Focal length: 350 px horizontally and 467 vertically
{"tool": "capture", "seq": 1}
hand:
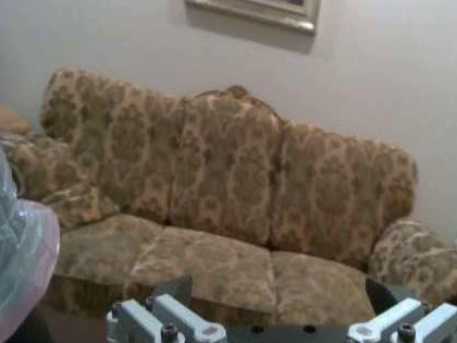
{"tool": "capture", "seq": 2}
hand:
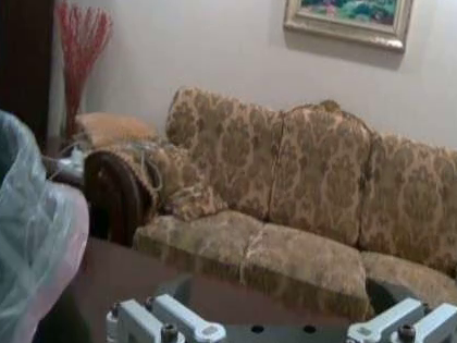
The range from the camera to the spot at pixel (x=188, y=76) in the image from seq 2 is 2.59 metres.
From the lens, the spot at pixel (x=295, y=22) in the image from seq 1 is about 2.08 metres away.
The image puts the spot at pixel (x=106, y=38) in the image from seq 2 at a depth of 2.73 metres.
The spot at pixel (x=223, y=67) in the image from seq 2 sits 2.51 metres from the camera.
